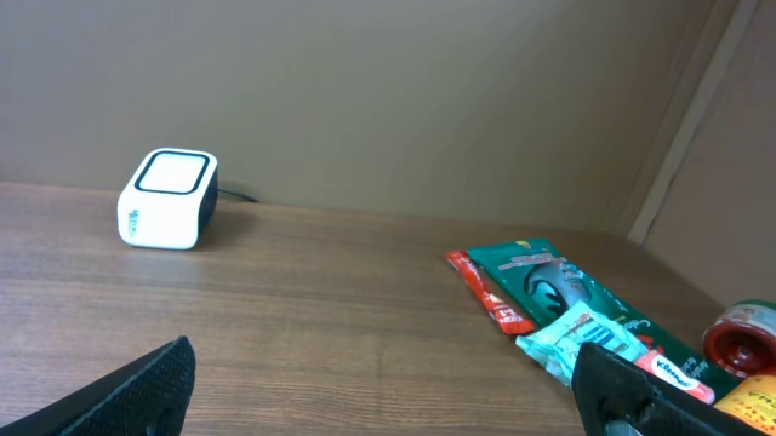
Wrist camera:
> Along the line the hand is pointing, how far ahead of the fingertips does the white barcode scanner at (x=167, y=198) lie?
The white barcode scanner at (x=167, y=198): 34.7 centimetres.
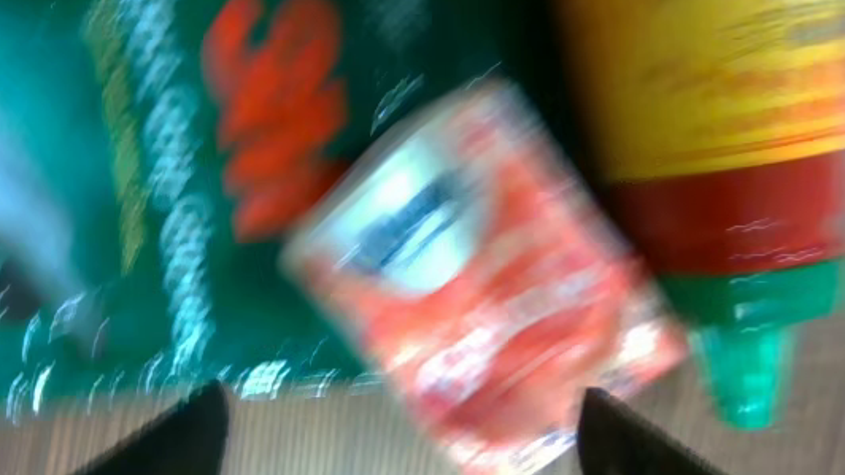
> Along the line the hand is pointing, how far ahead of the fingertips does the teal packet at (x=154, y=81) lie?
The teal packet at (x=154, y=81): 6.1 centimetres.
